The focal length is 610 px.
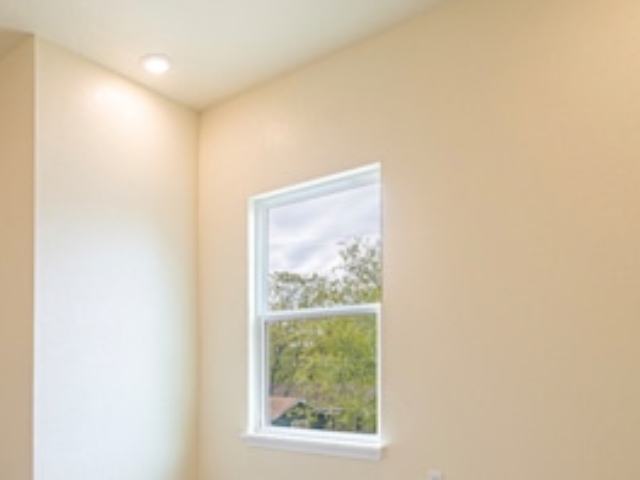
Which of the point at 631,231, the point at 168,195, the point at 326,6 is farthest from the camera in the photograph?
the point at 168,195

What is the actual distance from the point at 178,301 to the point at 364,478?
1.66m

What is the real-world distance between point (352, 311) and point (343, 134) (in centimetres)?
99

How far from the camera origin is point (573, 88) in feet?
9.82

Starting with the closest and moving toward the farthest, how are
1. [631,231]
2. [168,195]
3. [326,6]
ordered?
[631,231] → [326,6] → [168,195]

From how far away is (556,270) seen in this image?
2885 millimetres

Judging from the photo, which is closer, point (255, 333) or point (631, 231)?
point (631, 231)

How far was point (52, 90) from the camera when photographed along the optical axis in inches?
132

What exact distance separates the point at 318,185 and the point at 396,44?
83 centimetres

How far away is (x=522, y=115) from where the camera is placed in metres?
3.09

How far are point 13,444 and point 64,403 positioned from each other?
36 cm

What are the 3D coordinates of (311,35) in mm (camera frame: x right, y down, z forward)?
(-89, -1068, 3565)

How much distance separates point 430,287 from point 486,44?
3.80 ft

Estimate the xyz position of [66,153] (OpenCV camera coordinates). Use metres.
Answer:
(-1.44, -0.47, 3.37)

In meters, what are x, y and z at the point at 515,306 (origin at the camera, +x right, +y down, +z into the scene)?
(0.86, 0.33, 2.95)

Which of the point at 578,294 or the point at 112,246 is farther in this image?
the point at 112,246

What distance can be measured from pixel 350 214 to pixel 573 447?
5.55 ft

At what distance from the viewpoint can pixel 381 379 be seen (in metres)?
3.25

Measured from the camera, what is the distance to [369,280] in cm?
351

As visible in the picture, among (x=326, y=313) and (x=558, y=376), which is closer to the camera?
(x=558, y=376)

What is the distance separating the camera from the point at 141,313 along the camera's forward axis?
3.67 m

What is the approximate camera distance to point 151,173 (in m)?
3.90

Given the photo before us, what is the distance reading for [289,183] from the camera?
3.80 metres
